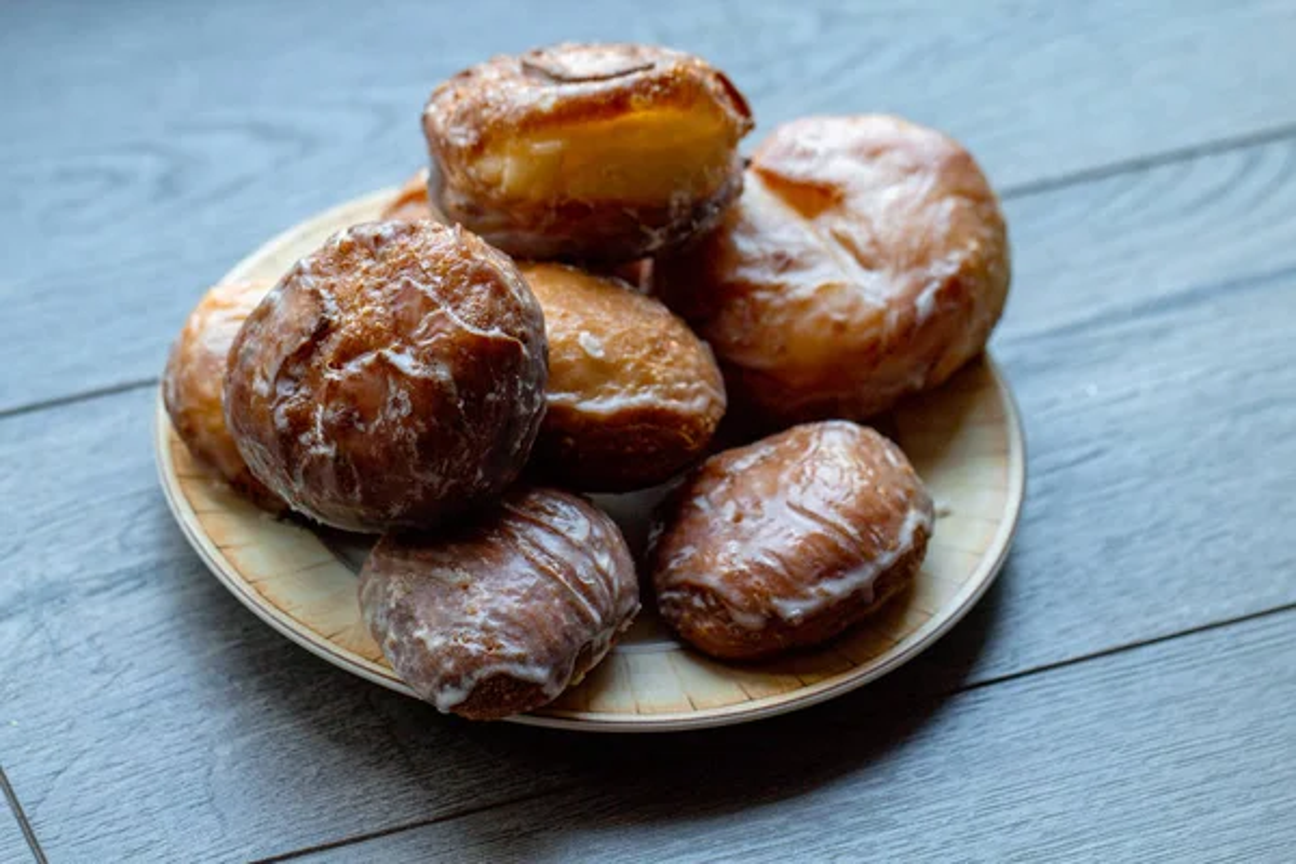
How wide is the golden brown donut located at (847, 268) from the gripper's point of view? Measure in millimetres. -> 84 mm
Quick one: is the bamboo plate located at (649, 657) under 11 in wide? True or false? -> True
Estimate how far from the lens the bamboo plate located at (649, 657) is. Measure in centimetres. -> 58.6 cm
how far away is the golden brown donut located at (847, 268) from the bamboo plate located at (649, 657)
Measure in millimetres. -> 126 mm
